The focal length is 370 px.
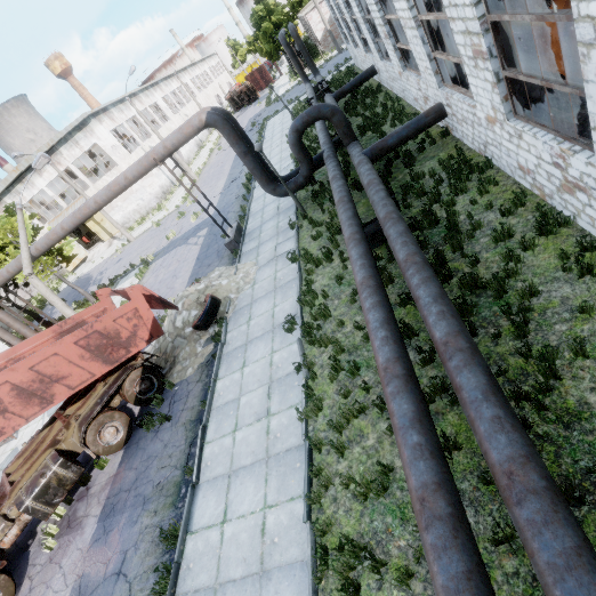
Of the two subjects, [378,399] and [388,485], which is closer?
[388,485]

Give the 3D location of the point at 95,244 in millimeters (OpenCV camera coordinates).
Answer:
(-24438, -6488, 44314)

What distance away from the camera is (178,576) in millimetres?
7106

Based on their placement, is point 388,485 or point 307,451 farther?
point 307,451

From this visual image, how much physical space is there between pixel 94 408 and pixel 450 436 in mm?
9855

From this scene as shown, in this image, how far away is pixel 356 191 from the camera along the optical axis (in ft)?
46.1

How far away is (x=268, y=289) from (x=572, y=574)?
34.5 ft

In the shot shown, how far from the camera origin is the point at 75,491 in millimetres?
11190

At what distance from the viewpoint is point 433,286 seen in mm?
6624

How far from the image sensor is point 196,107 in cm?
5972

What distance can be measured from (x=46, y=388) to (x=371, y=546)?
8.82 m

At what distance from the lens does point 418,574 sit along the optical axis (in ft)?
16.4

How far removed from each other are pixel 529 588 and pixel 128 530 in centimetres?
831

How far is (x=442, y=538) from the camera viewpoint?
13.1ft

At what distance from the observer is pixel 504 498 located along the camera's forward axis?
4058mm

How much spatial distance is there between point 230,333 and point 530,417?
8.90 metres

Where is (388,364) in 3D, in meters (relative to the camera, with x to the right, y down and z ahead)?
(1.49, 1.08, 5.97)

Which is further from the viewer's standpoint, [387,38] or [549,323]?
[387,38]

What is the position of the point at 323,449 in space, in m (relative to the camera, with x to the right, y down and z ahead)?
(0.51, 2.93, 7.18)

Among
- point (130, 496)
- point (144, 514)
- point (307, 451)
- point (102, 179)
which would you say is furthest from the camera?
point (102, 179)

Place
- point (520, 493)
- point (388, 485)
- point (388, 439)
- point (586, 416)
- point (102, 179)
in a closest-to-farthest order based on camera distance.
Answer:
1. point (520, 493)
2. point (586, 416)
3. point (388, 485)
4. point (388, 439)
5. point (102, 179)

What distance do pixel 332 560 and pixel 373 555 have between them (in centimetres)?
62

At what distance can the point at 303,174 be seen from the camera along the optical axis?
1501 centimetres
